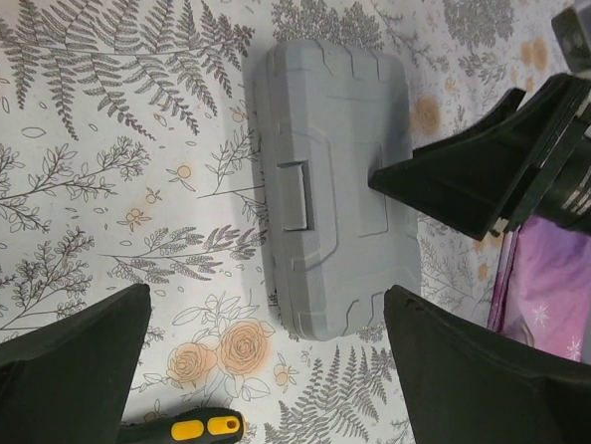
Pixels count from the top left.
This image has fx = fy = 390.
L/R offset from the fingertips to the grey case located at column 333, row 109 - right 1.7 inches
the handle side-to-side offset from the fingertips - left 1.6 inches
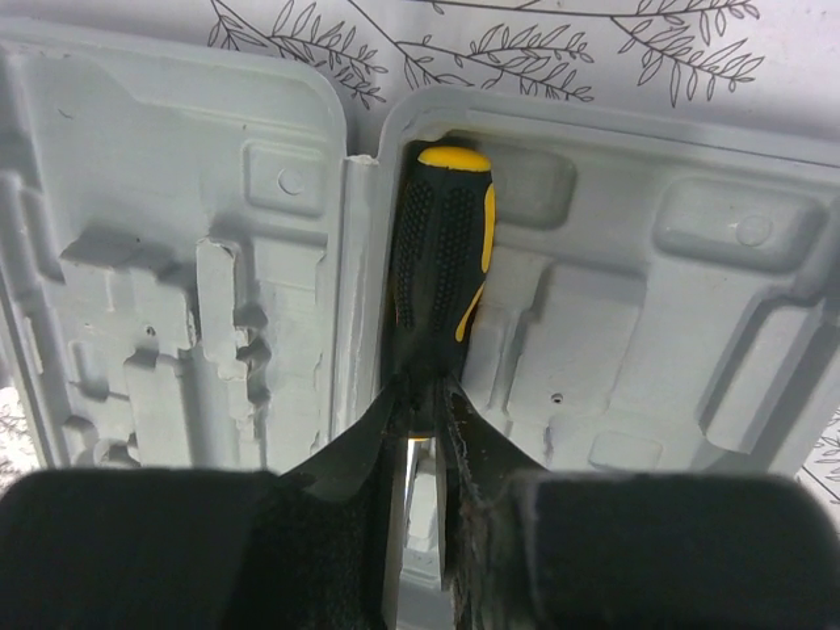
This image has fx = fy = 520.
L/R offset from the fingertips to the screwdriver - right 0.2 inches
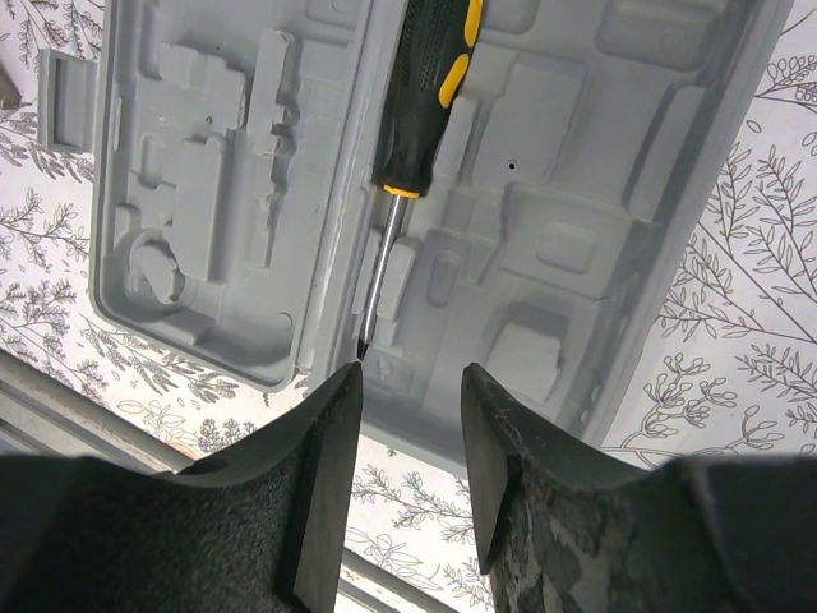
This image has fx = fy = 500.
L/R offset from the fingertips to the screwdriver - right 0.4 inches
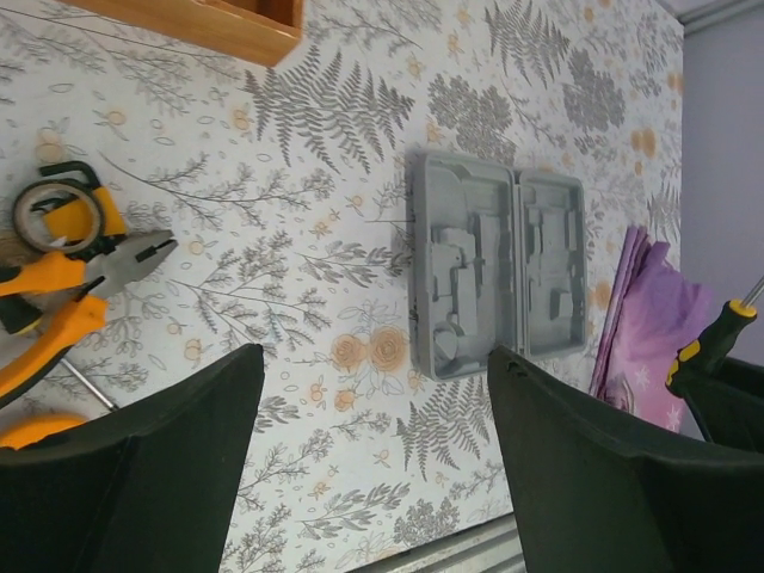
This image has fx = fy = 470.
L/R offset from the fingertips to the grey case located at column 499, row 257 - right 4.8 inches
